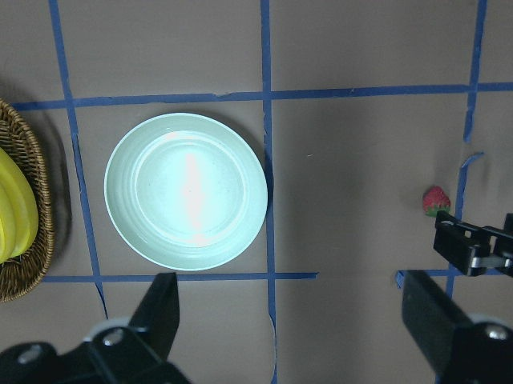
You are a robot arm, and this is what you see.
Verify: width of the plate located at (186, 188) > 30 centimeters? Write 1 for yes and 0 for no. 0
